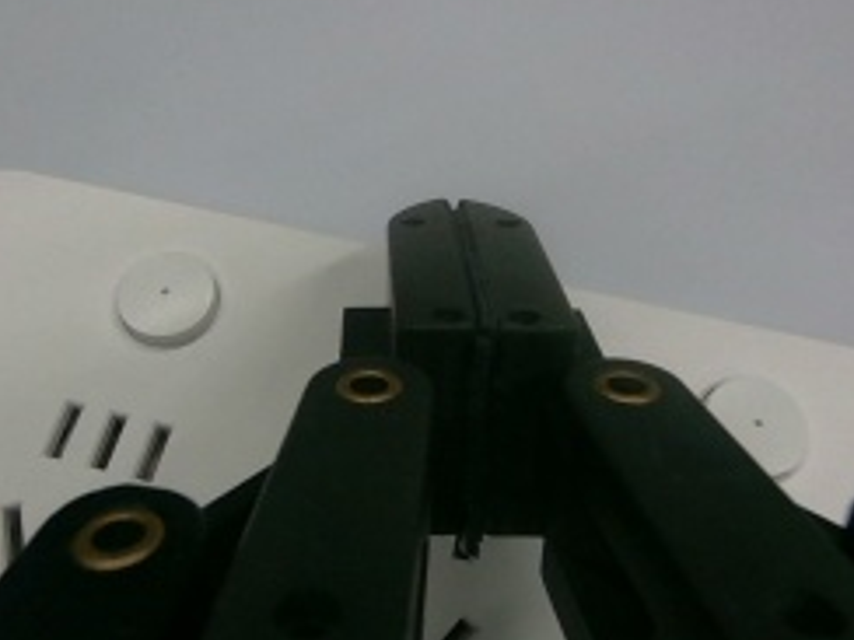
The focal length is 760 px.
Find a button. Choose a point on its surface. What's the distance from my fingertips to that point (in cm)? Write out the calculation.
Where the fingertips would meet: at (470, 321), depth: about 11.2 cm
Button: at (169, 295), depth: about 11.0 cm
Ahead = object depth - fingertip depth = 11.0 - 11.2 = -0.2 cm
Right of the fingertips: about -4.4 cm
Down from the fingertips: about -0.4 cm
Distance = sqrt(ahead^2 + right^2 + down^2) = sqrt((-0.2)^2 + (-4.4)^2 + (-0.4)^2) = 4.4 cm
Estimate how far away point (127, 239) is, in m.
0.116
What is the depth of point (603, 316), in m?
0.117
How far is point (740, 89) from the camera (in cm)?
18.3
